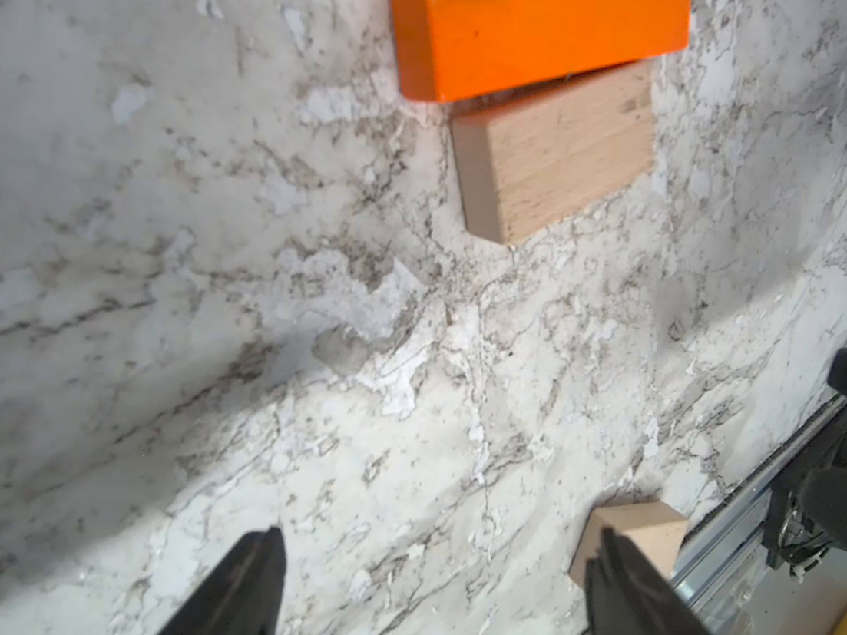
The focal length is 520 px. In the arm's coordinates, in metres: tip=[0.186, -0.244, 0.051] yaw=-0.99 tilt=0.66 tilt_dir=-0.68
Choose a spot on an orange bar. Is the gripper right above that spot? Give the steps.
Orange bar: at (518, 8)
Where the gripper would land: (333, 445)
Gap right in the image ~ 0.041 m
Gap up in the image ~ 0.093 m
Image right, in the arm's axes = (cos(yaw), sin(yaw)) = (cos(-0.99), sin(-0.99)) = (0.549, -0.836)
Image up, in the arm's axes = (-sin(yaw), cos(yaw)) = (0.836, 0.549)
Move = gap right * image right + gap up * image up = 0.041 * (0.549, -0.836) + 0.093 * (0.836, 0.549) = (0.100, 0.017) m
New position = tip + move = (0.186, -0.244) + (0.100, 0.017) = (0.286, -0.227) m
Length of the move = sqrt(0.100**2 + 0.017**2) = 0.101 m
Lined up (within 0.02 m)? 0.101 >= 0.02, so no
